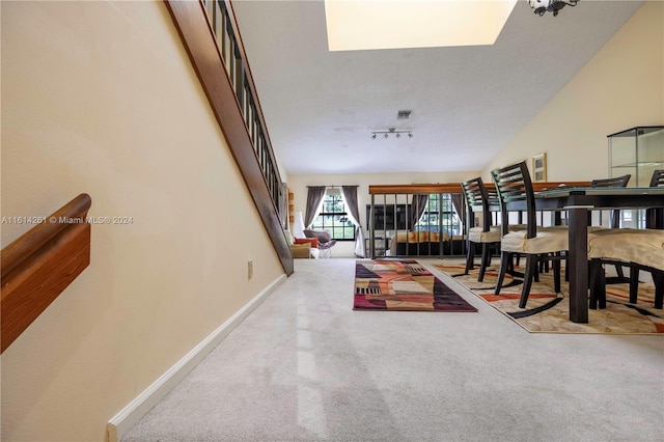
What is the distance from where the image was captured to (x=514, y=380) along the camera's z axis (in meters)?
1.05

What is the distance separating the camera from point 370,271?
10.5 ft

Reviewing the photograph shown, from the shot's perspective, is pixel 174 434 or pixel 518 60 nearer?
pixel 174 434

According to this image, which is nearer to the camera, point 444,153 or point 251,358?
point 251,358

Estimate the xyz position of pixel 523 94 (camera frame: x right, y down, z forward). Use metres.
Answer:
(3.09, -2.03, 4.75)

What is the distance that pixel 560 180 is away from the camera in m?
4.75

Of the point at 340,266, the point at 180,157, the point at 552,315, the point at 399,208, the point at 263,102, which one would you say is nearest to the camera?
the point at 180,157

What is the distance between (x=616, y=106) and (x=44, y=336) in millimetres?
5402

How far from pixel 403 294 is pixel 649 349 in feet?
4.22

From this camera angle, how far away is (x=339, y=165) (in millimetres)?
7801

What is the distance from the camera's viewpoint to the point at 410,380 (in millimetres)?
1057

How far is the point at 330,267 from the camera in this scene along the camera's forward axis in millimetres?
3512

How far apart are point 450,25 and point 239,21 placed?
271 cm

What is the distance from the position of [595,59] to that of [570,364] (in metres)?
4.75

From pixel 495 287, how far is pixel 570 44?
3643 millimetres

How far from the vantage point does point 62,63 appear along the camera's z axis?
651 mm

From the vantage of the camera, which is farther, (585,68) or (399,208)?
(399,208)

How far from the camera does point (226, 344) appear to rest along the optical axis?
1364 millimetres

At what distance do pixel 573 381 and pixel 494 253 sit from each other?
11.8 ft

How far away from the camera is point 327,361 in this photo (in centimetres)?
119

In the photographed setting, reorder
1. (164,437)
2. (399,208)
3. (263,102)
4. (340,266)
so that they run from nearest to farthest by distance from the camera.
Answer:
(164,437) < (340,266) < (263,102) < (399,208)

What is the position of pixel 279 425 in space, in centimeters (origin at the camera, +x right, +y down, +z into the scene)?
(-15, 58, 83)

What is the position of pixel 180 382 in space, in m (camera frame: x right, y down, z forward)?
(-0.54, 0.57, 1.04)
